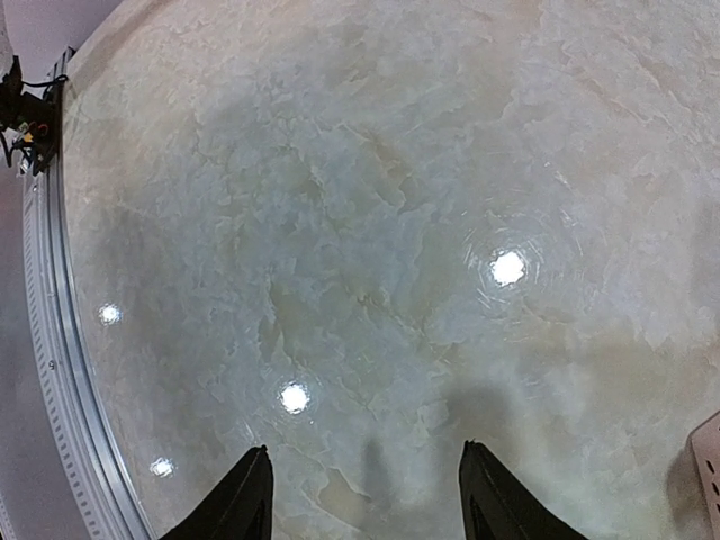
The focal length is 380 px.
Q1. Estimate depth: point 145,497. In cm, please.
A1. 25.1 centimetres or so.

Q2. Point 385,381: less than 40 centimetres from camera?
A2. yes

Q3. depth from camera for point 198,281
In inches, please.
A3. Close to 10.4 inches.

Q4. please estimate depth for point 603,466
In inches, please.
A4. Maybe 6.2 inches.

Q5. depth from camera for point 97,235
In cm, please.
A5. About 32.5 centimetres from the camera.

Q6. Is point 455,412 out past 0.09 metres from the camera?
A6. yes

